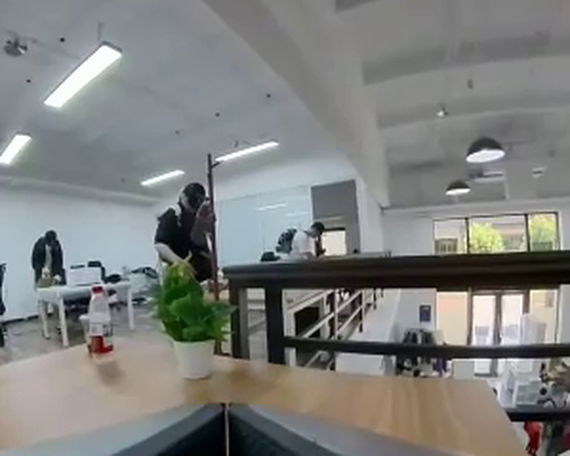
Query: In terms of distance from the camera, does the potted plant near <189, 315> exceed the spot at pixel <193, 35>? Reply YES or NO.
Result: NO
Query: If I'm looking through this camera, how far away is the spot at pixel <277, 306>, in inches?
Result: 31.4 in
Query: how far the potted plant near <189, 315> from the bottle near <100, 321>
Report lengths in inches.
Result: 11.6 in
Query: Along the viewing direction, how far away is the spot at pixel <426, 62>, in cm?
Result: 359.7 cm
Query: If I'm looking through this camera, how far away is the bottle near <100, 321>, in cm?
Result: 61.8 cm
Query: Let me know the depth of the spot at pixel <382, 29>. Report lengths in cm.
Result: 308.3 cm
